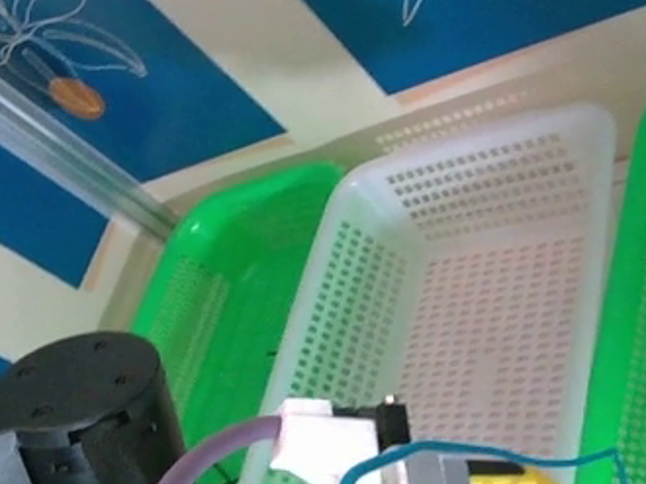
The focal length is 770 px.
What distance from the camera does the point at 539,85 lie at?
2.057ft

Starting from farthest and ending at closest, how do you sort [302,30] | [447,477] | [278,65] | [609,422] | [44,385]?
1. [278,65]
2. [302,30]
3. [609,422]
4. [44,385]
5. [447,477]

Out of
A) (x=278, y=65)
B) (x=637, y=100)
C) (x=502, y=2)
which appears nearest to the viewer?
(x=502, y=2)

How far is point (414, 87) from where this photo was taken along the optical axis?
67.0 cm

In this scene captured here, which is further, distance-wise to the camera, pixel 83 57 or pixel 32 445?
pixel 83 57

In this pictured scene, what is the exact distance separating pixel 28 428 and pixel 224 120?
58.4cm

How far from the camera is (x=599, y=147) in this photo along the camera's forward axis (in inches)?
20.97

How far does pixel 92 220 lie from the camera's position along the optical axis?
0.93 metres

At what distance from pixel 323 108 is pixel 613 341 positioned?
37.8cm

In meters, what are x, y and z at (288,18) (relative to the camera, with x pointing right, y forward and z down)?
(-0.027, 0.645, -0.181)

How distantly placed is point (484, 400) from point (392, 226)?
193 millimetres

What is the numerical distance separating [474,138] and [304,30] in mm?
167

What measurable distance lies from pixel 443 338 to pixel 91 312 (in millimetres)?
448

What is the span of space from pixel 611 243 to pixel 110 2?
0.47 m

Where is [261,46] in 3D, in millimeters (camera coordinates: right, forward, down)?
(-52, 680, -167)

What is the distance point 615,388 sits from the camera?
1.415ft

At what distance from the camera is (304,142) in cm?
78.1

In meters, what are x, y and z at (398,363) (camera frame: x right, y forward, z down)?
(0.067, 0.670, 0.107)

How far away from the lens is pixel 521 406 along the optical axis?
22.24 inches

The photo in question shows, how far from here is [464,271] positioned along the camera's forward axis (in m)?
0.68

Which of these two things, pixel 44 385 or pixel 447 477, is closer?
pixel 447 477

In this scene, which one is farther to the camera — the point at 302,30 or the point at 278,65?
the point at 278,65

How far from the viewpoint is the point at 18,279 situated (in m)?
0.84
